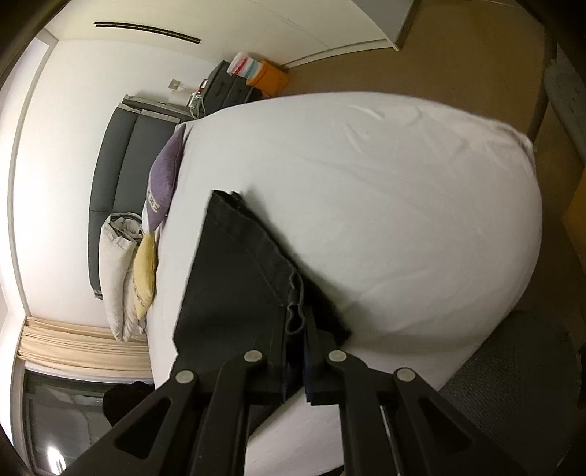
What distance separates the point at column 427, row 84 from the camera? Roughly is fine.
22 inches
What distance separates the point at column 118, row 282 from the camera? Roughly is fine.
50 inches
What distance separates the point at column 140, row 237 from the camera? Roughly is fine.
56 inches
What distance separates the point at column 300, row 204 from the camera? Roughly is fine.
7 inches
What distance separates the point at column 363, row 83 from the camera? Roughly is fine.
31 inches
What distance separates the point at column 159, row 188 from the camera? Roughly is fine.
31 inches
